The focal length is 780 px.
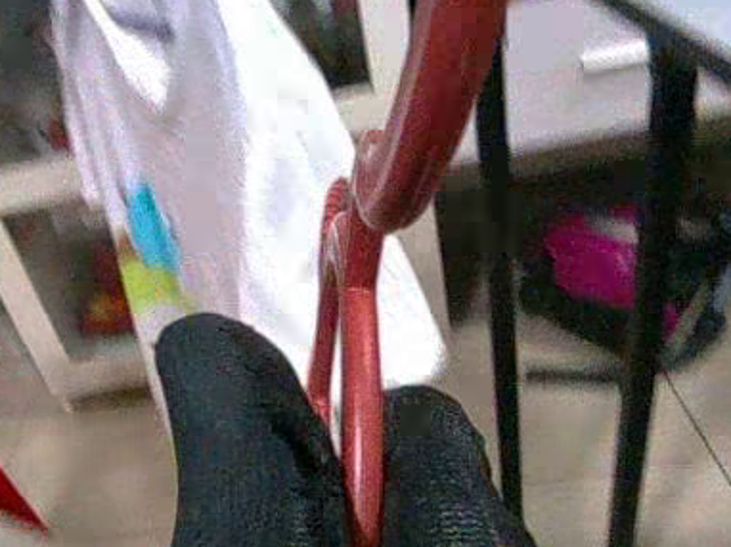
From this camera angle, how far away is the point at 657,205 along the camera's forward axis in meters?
0.618

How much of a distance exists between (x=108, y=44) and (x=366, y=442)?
56.3 centimetres

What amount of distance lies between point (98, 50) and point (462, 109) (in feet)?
1.927

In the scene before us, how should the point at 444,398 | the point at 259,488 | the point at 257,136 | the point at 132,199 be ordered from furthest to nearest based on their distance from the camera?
the point at 132,199, the point at 257,136, the point at 444,398, the point at 259,488

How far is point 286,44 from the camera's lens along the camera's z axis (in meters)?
0.437

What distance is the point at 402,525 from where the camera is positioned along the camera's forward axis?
0.068 metres

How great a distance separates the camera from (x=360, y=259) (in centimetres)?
8.9

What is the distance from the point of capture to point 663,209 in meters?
0.620

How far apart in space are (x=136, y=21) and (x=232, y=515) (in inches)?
21.12

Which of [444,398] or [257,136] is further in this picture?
[257,136]

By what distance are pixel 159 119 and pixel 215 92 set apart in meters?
0.098

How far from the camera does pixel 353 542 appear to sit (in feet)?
0.221

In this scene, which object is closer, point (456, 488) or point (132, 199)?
point (456, 488)

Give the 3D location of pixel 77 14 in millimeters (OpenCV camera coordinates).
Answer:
(-220, -198, 583)

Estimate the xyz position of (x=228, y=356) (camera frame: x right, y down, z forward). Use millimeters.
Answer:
(-15, 9, 81)

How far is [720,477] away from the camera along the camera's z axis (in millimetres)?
1059

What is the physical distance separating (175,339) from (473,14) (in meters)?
0.050

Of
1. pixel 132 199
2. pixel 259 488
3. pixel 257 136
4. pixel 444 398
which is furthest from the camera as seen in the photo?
pixel 132 199

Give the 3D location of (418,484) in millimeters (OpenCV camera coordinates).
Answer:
(5, 20, 72)

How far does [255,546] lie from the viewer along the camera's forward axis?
5.9 centimetres

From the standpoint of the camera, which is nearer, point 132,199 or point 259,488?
point 259,488

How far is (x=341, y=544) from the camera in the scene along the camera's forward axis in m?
0.064
